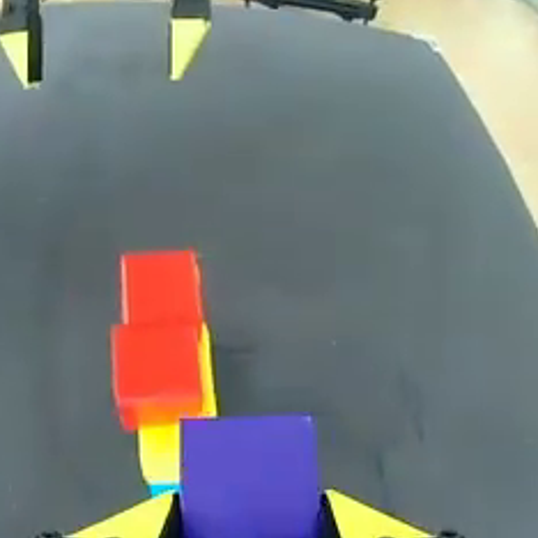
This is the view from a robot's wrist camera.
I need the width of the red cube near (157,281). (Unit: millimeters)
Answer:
roughly 29 millimetres
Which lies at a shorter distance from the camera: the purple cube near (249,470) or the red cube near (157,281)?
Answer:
It's the purple cube.
